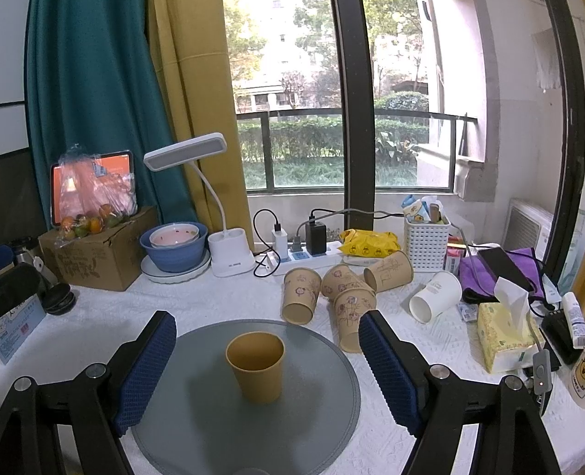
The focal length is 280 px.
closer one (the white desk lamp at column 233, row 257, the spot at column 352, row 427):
spot at column 352, row 427
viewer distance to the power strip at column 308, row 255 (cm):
63.4
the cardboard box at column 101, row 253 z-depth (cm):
48.3
